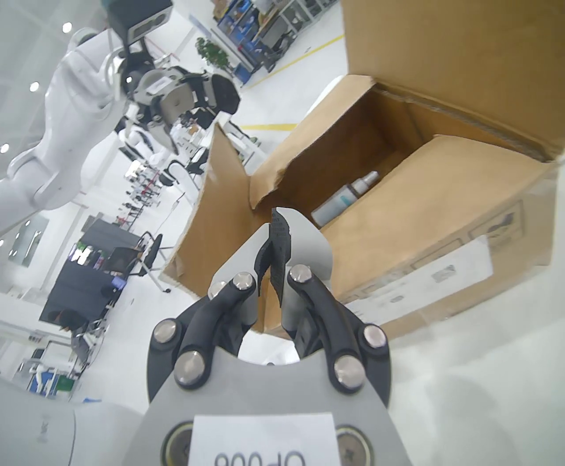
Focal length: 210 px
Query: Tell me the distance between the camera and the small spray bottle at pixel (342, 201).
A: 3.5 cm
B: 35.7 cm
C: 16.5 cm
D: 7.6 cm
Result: B
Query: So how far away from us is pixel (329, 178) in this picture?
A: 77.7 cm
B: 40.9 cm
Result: B
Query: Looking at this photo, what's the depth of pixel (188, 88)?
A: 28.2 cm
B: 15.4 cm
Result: A
